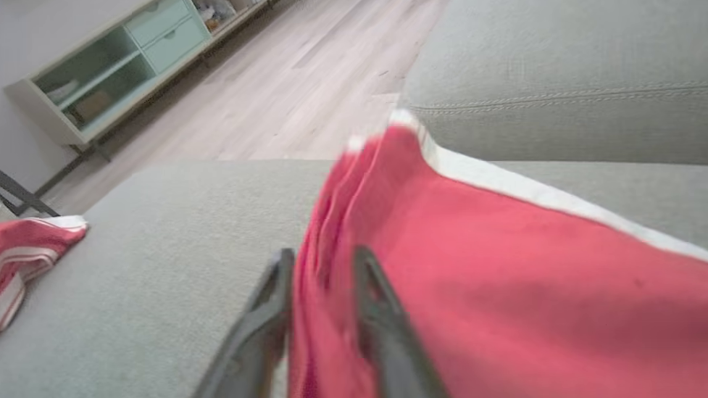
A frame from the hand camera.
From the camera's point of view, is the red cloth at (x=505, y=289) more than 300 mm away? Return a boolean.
False
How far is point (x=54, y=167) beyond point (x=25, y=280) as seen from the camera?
1433 mm.
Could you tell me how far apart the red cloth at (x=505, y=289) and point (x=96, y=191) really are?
1873 mm.
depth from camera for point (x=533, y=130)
401 mm.
